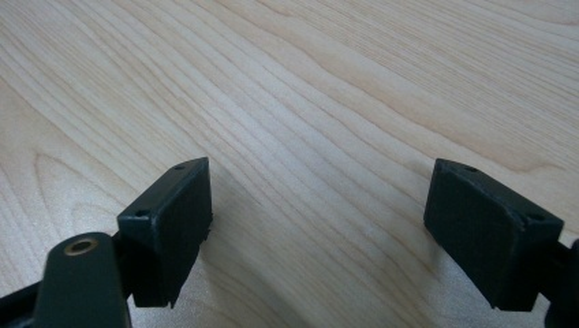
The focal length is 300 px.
the spot at pixel (250, 309)/the spot at pixel (374, 146) closer to camera	The spot at pixel (250, 309)
lens-to-spot at pixel (439, 308) distance	4 in
farther object (the spot at pixel (295, 222) | the spot at pixel (32, 74))	The spot at pixel (32, 74)
measured distance the spot at pixel (439, 308) to the spot at pixel (32, 74)	8 in
